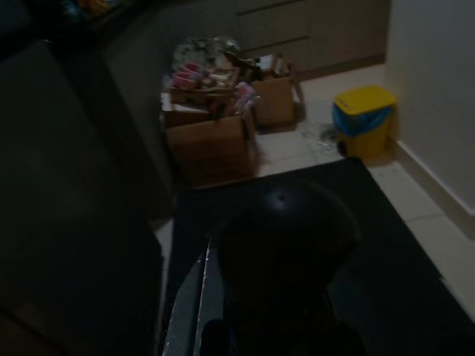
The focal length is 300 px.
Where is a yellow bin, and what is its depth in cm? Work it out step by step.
Pixel: (363, 119)
Opposite edges: (333, 123), (397, 123)
Span in the image = 397 - 333 = 64 px
Real span ≈ 25.0 cm
Depth = focal length * real span / span in the image = 300 * 25.0 / 64 = 117.2 cm
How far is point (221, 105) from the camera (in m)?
1.267
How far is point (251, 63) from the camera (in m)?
1.504
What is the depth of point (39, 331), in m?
0.522
